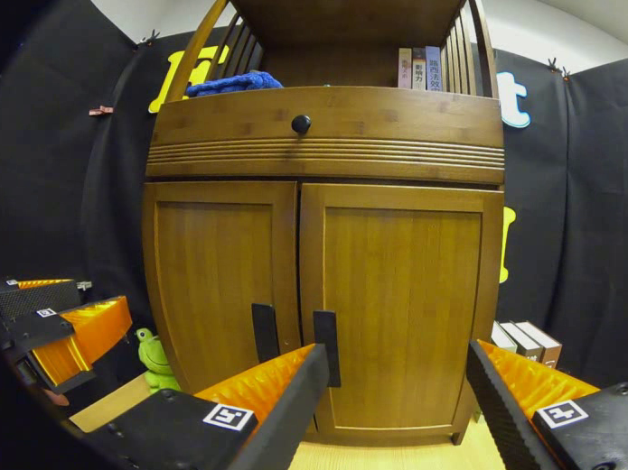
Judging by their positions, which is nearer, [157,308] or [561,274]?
[157,308]

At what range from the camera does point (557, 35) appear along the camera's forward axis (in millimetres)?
693

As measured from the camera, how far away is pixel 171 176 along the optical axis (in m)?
0.403

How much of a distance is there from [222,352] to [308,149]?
1.242 ft

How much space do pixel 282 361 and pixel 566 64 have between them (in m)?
1.580

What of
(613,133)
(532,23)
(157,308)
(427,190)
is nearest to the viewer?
(427,190)

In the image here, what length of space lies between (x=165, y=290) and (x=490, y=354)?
46.7cm

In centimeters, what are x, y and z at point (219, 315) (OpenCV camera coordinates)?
(-15.3, 13.9, 41.9)

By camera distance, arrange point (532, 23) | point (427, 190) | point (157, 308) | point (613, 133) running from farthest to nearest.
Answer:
1. point (532, 23)
2. point (613, 133)
3. point (157, 308)
4. point (427, 190)

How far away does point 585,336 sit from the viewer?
2.101 feet

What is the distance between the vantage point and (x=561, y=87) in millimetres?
722

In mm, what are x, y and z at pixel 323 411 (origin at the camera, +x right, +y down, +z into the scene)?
(-8, 340, 410)

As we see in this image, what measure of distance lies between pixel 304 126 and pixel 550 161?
0.996m

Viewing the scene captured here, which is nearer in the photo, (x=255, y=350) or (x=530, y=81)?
(x=255, y=350)

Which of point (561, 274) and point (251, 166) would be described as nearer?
point (251, 166)

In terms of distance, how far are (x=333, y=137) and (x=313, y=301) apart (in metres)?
0.249

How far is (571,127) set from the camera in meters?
0.727

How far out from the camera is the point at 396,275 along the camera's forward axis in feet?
1.179

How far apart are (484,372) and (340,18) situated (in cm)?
81.0

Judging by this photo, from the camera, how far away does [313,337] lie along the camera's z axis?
1.278ft

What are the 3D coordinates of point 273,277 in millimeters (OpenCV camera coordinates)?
(-58, 66, 394)

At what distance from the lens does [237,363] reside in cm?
42.5

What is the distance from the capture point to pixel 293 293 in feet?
1.283
